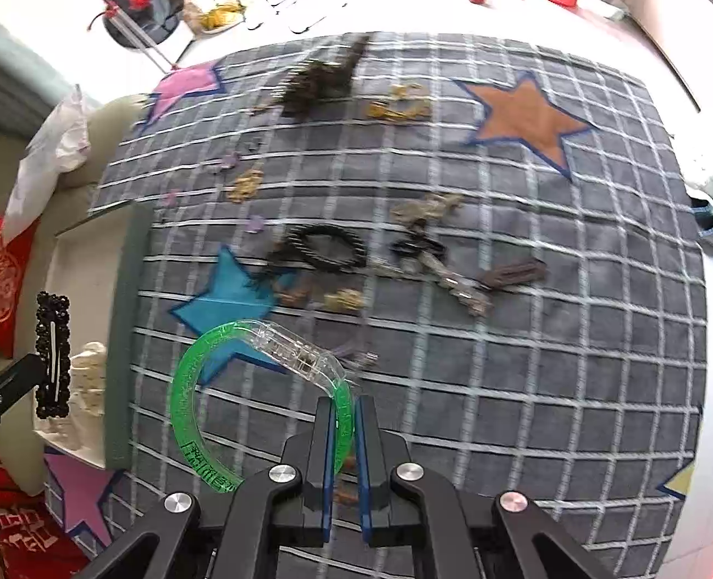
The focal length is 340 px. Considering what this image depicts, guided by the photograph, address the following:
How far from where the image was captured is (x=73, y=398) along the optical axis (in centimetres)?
24.3

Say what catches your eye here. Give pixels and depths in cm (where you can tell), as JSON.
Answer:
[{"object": "black beaded hair clip", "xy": [53, 356], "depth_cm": 14.0}, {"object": "dark beaded bracelet", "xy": [329, 248]}]

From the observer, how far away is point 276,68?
0.37 meters

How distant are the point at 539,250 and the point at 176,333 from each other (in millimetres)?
324

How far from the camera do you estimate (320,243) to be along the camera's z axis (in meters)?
0.28

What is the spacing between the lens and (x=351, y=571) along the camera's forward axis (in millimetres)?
196

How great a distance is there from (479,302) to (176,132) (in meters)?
0.42

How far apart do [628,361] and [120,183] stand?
2.011 feet

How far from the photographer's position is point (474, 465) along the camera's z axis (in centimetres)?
20.5

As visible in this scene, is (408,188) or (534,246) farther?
(408,188)

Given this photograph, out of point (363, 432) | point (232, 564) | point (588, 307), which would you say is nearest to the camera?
point (232, 564)

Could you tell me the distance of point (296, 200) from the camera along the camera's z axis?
0.29 metres

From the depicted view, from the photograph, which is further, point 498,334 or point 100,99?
point 100,99

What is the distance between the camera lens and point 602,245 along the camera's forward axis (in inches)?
8.94

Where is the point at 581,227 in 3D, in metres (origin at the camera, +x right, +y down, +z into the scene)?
(0.189, -0.057, 0.236)

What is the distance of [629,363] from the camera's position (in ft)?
0.65

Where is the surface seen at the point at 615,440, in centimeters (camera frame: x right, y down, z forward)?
(20.3, 10.9, 18.4)

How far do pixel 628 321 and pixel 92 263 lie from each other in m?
0.58
